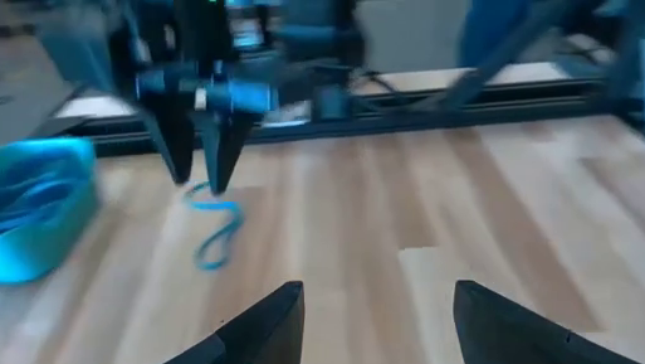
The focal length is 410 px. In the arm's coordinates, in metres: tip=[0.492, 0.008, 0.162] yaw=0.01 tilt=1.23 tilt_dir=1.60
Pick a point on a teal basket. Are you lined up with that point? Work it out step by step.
Teal basket: pixel (10, 256)
Where the gripper would land if lowered straight down: below the picture
Gap right in the picture: about -0.288 m
Gap up in the picture: about 0.162 m
Picture right, in the arm's axes = (cos(yaw), sin(yaw)) = (cos(0.01), sin(0.01)) = (1.000, 0.010)
Picture up, in the arm's axes = (-sin(yaw), cos(yaw)) = (-0.010, 1.000)
Move = gap right * picture right + gap up * picture up = -0.288 * (1.000, 0.010) + 0.162 * (-0.010, 1.000) = (-0.290, 0.159) m
Target = tip + move = (0.492, 0.008) + (-0.290, 0.159) = (0.202, 0.167) m
Distance to move = sqrt((-0.290)^2 + 0.159^2) = 0.331 m
Lined up (within 0.02 m)? 0.331 >= 0.02, so no
